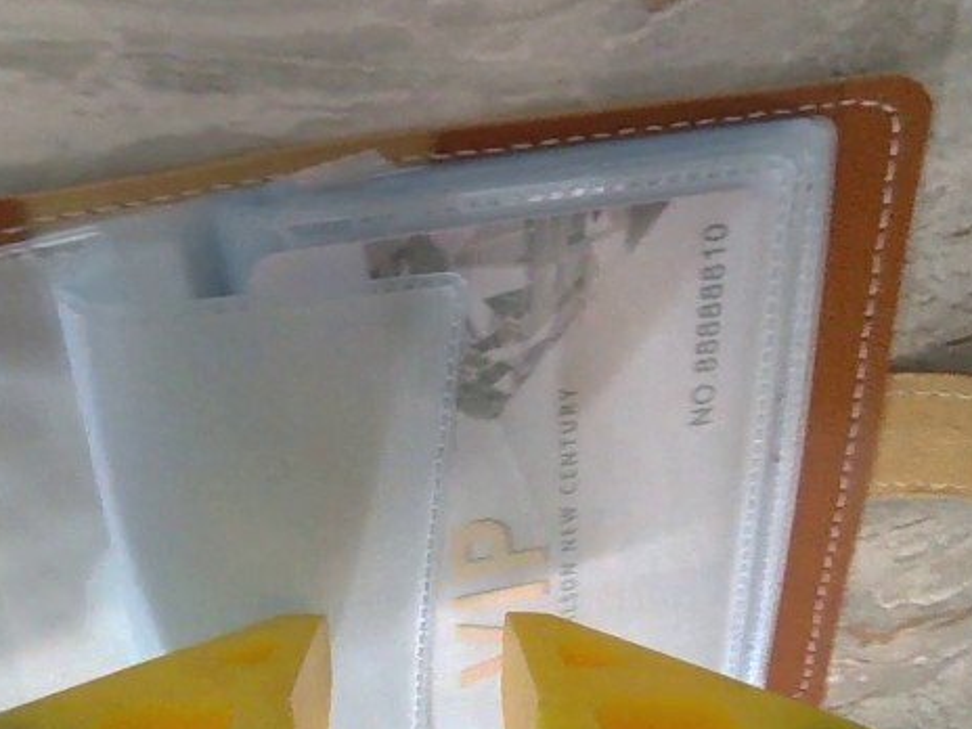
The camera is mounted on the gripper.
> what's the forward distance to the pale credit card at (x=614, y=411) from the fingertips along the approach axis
0.020 metres
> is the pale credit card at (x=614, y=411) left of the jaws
no
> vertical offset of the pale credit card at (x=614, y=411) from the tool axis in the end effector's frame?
0.021 metres up
